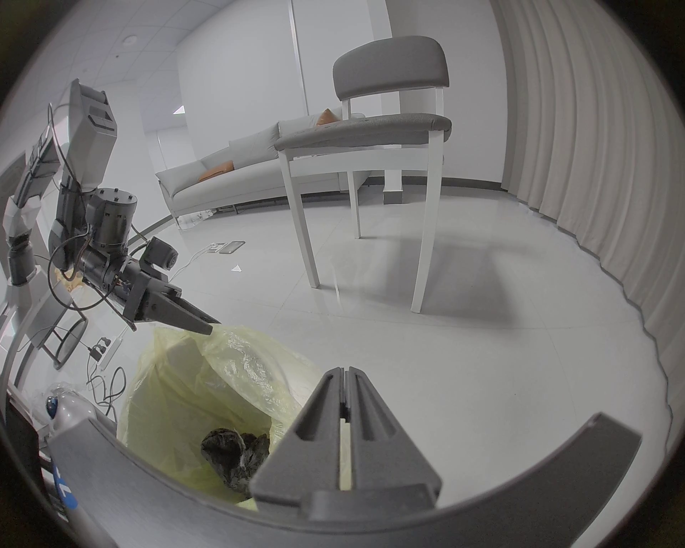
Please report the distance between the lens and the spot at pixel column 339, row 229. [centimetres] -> I'd estimate 97.1 cm.
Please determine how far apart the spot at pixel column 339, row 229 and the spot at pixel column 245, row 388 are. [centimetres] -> Roughly 92.0 cm in a straight line.
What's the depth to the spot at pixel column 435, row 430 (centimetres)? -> Estimated at 24.6 cm.
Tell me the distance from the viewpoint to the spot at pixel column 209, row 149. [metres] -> About 1.916 m.
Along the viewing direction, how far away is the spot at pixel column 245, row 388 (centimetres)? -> The depth is 11.2 cm.
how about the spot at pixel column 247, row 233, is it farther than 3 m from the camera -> No.
